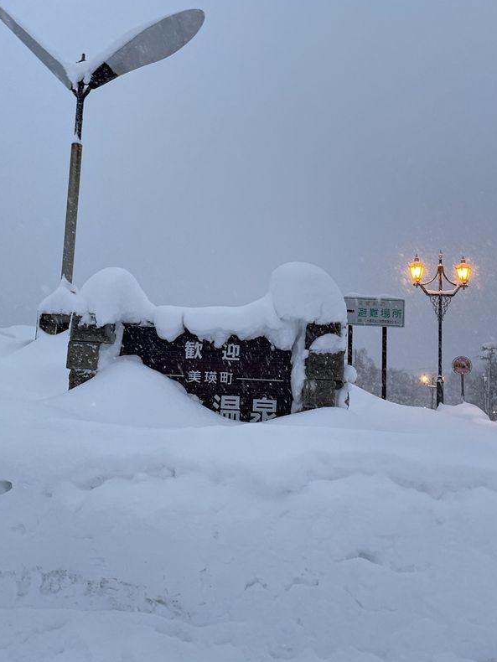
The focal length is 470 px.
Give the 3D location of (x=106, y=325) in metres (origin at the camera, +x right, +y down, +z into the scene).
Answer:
(-2.02, -0.07, 6.71)

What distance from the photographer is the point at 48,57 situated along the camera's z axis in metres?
13.5

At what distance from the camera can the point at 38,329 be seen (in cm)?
1162

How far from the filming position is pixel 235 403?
667cm

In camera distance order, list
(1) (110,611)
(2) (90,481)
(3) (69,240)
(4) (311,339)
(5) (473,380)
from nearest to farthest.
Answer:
(1) (110,611), (2) (90,481), (4) (311,339), (3) (69,240), (5) (473,380)

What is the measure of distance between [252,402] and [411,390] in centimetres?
7344

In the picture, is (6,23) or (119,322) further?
(6,23)

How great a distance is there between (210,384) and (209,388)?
0.20 feet

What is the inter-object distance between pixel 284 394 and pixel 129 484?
370 centimetres

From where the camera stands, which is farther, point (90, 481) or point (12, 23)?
point (12, 23)

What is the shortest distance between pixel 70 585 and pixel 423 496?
7.45 ft

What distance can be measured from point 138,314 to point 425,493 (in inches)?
190

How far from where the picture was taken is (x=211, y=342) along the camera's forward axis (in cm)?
677

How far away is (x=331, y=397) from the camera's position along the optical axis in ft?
21.2

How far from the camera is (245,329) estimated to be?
6685 millimetres

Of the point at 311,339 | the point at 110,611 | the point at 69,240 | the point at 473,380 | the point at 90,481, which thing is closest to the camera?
the point at 110,611

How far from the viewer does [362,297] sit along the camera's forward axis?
38.8 feet

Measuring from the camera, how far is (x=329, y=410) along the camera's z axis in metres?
6.21

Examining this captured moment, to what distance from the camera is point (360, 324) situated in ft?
37.9

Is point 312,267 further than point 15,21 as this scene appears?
No

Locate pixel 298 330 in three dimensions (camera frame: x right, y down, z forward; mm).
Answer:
(712, -3, 6650)

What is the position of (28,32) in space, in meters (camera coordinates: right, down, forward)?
(-6.10, -8.30, 13.21)

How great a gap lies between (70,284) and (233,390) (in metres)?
7.30
